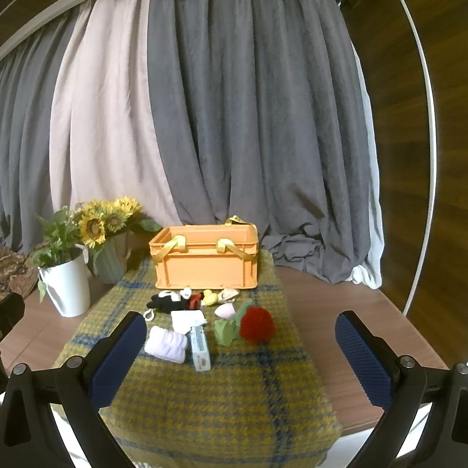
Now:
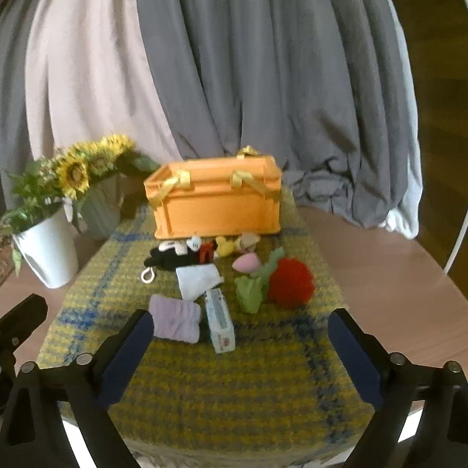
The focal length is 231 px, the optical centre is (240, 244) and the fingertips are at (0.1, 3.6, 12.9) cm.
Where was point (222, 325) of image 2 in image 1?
[201, 349]
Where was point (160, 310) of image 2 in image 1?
[157, 337]
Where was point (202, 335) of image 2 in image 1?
[187, 358]
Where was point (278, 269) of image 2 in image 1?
[246, 314]
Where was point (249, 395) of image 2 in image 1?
[217, 400]
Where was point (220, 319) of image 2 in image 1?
[200, 345]
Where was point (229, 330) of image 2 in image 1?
[205, 352]
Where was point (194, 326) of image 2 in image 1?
[181, 351]
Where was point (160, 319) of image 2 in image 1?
[156, 343]
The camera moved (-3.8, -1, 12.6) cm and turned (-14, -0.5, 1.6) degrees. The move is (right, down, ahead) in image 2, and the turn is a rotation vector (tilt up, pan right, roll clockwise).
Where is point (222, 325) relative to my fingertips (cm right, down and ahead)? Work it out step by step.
Same point in image 1: (201, 349)
Lens distortion: too large to triangulate
Depth ≈ 25.9 cm
Right of the camera ≈ -2.0 cm
Down from the camera ≈ 9.5 cm
Offset = (right, down, depth) − fingertips = (-2.0, 9.5, 25.9) − (0.1, 3.6, 12.9) = (-2.1, 5.9, 13.0) cm
Would the fingertips close on that exact spot? no
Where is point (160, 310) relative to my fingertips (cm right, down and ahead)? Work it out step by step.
Same point in image 1: (157, 337)
Lens distortion: too large to triangulate
Depth ≈ 27.4 cm
Right of the camera ≈ -10.1 cm
Down from the camera ≈ 8.4 cm
Offset = (right, down, depth) − fingertips = (-10.1, 8.4, 27.4) − (0.1, 3.6, 12.9) = (-10.2, 4.8, 14.5) cm
Would the fingertips close on that exact spot? no
